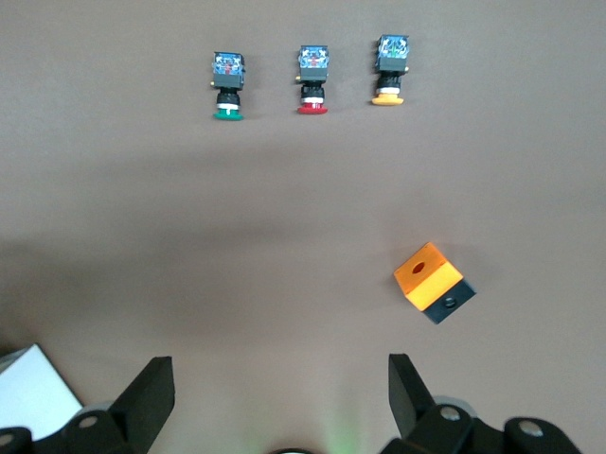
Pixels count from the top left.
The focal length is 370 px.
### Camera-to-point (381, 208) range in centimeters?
52.4 cm.

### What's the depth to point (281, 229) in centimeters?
53.4 cm.

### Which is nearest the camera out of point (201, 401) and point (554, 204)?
Point (554, 204).

